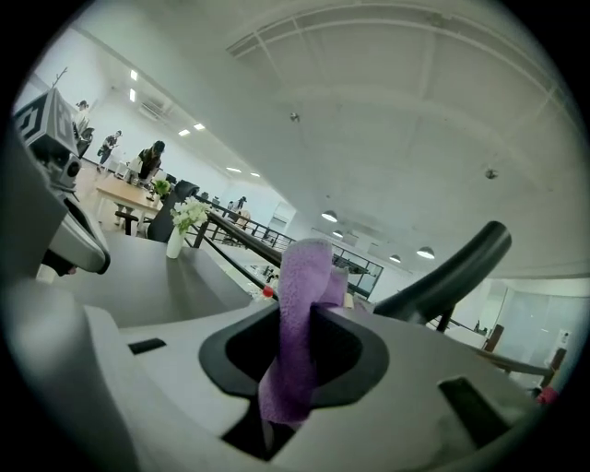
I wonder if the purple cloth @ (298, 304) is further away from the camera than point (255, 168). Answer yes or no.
No.
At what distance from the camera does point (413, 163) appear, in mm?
The camera is 2060 millimeters from point (413, 163).
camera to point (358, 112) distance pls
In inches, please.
About 70.5 inches.
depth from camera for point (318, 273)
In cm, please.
That's 10.2 centimeters.
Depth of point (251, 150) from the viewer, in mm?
That's 2735 millimeters.
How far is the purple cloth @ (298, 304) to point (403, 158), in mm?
Around 3246 millimeters.
